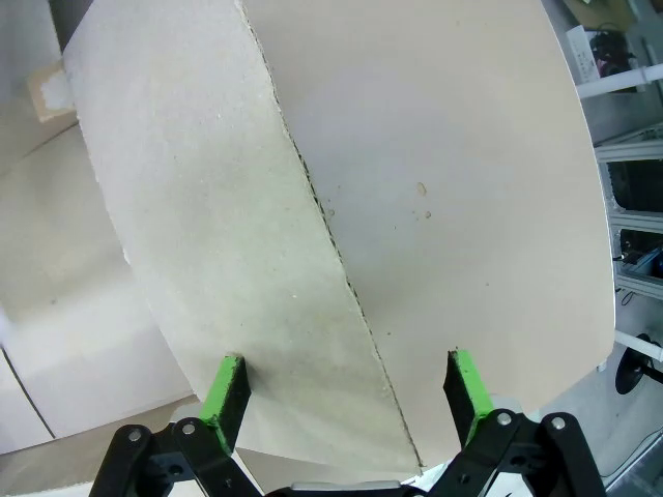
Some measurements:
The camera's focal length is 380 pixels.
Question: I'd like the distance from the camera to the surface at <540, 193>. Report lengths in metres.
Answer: 0.318 meters

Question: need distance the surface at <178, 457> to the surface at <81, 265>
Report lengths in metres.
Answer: 0.236 meters

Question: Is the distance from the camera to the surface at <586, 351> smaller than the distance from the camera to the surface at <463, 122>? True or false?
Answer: False

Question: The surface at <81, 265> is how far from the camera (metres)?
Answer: 0.257 meters

